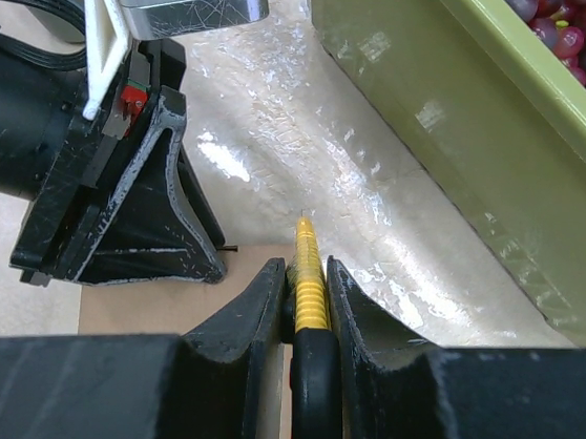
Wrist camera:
The yellow utility knife at pixel (311,265) lies at roughly 13.5 centimetres from the camera.
The depth at the point at (502,229) is 21.9 centimetres.
From the camera's viewpoint, the closer of the point at (392,2) and the point at (472,238) is the point at (392,2).
